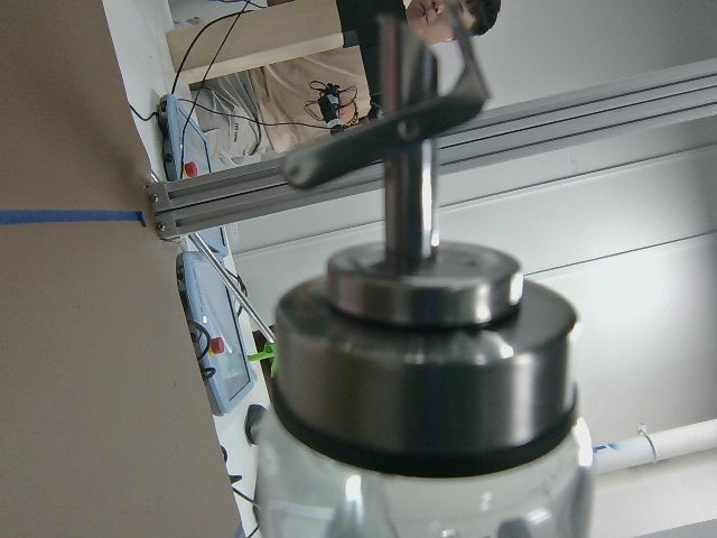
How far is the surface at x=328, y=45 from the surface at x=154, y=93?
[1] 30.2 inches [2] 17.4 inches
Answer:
[2] 17.4 inches
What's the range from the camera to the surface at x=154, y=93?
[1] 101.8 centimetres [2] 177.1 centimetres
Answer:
[1] 101.8 centimetres
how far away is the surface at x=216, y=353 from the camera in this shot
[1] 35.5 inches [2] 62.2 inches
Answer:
[1] 35.5 inches
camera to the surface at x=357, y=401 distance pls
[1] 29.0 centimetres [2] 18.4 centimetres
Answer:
[2] 18.4 centimetres
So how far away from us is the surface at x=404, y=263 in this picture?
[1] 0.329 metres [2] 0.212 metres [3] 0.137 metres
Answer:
[2] 0.212 metres
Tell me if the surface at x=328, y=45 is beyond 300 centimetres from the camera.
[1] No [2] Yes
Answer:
[1] No
